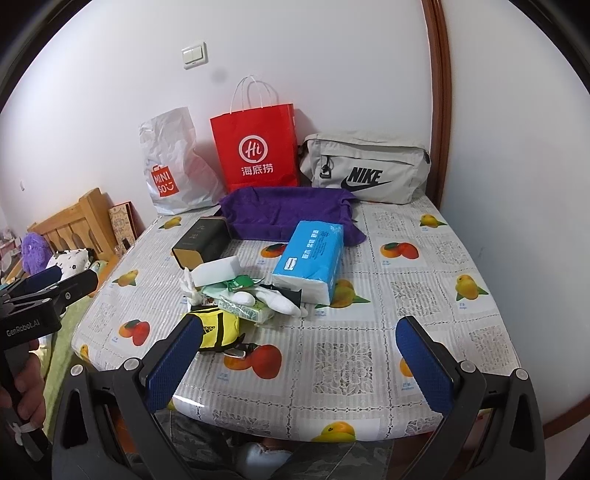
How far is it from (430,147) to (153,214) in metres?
1.175

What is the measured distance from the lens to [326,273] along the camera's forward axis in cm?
33.5

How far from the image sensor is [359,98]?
0.590 meters

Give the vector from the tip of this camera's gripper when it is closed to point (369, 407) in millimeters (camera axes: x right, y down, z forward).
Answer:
(84, 154, 90)

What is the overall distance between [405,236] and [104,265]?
1259mm

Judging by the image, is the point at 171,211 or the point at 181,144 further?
the point at 171,211

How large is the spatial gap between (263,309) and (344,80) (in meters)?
0.695

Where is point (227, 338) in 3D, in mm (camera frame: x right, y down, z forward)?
(-100, 121, 287)

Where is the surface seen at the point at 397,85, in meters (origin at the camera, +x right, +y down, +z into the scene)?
(0.320, -0.542, 0.548)

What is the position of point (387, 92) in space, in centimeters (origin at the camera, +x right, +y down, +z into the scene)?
(28.7, -51.7, 56.8)

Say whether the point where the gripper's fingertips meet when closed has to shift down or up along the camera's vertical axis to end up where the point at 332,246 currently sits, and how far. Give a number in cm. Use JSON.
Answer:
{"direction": "up", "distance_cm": 4.4}

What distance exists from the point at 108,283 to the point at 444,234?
0.854 metres

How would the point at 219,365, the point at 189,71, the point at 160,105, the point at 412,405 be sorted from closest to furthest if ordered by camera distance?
the point at 412,405 < the point at 219,365 < the point at 189,71 < the point at 160,105

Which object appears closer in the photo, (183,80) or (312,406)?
(312,406)

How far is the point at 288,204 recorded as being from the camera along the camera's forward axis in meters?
0.626

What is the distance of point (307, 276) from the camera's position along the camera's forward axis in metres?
0.332

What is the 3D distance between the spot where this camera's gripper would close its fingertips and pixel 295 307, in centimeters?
17.3

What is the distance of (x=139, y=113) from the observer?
59.1 centimetres

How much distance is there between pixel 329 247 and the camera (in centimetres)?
37.5

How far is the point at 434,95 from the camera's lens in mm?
533

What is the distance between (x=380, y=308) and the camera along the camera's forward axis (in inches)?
13.22

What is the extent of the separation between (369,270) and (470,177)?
486 mm

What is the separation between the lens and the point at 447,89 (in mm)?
481

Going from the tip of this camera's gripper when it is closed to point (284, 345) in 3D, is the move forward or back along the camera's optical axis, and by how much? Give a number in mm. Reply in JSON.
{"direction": "forward", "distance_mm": 175}

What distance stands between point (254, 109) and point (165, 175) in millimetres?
317

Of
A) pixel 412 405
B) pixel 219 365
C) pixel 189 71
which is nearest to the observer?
pixel 412 405
